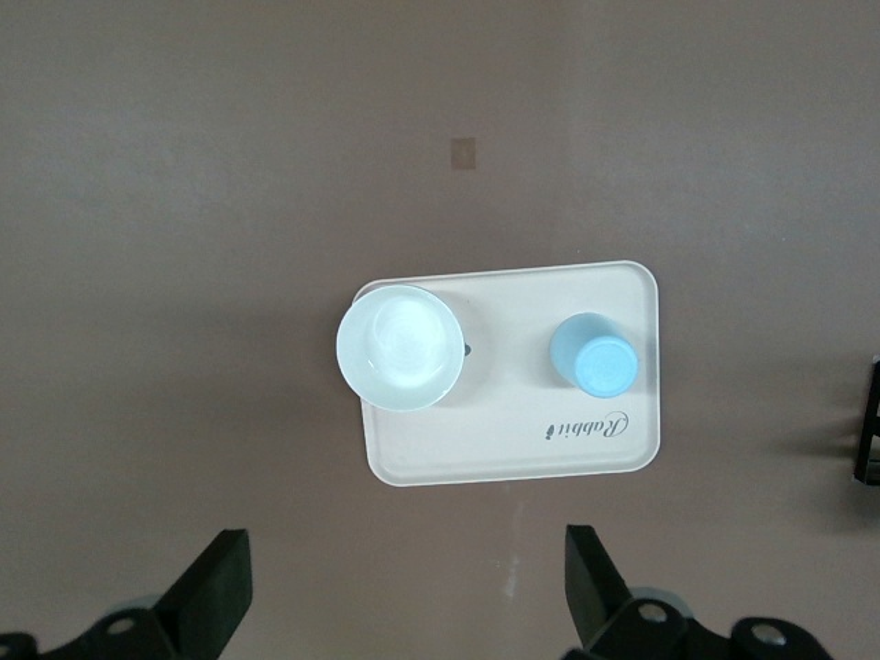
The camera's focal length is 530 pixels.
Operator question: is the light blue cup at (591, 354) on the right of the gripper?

Yes

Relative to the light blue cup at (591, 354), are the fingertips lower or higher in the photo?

Lower

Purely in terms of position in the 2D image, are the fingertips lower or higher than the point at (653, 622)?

Higher

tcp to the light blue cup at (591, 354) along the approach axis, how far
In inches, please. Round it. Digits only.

12

